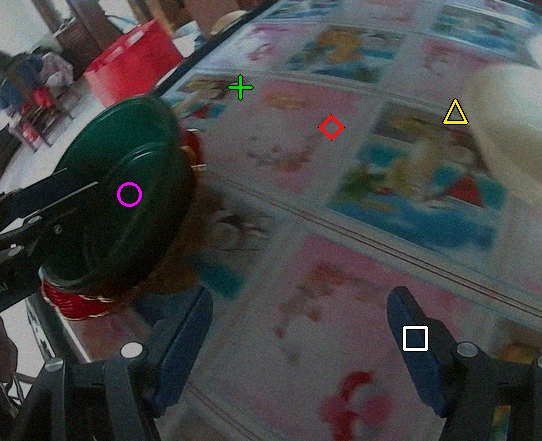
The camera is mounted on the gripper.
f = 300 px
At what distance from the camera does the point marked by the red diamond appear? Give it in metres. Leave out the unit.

0.250

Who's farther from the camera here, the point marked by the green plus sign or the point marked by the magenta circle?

point marked by the green plus sign

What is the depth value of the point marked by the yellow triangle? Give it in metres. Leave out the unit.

0.218

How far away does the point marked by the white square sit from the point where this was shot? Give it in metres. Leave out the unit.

0.079

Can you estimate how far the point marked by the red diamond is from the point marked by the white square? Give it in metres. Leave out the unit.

0.208

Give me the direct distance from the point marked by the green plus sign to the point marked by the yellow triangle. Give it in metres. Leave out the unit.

0.238

